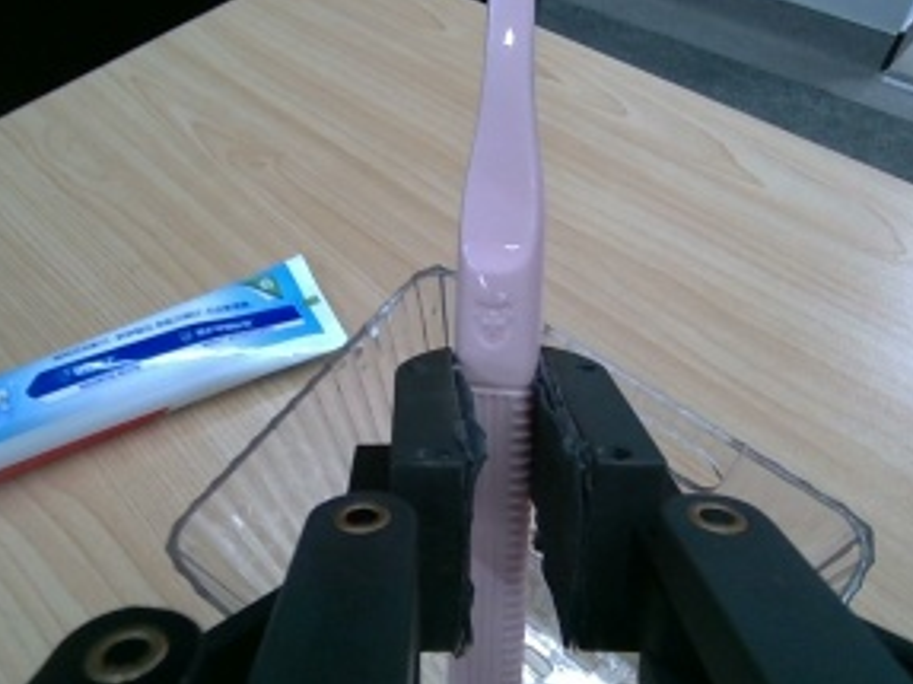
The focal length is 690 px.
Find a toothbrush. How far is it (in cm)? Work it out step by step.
Position in the image: (497, 303)
Edge pixels: (463, 364), (536, 367)
Size in the image = √((536 − 463)² + (367 − 364)²) = 73 px
Physical size ≈ 1.0 cm
Distance from the camera = focal length × physical size / size in the image = 690 × 1.0 / 73 = 9.5 cm
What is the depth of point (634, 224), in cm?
33.4
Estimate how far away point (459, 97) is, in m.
0.401
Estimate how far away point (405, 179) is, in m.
0.363
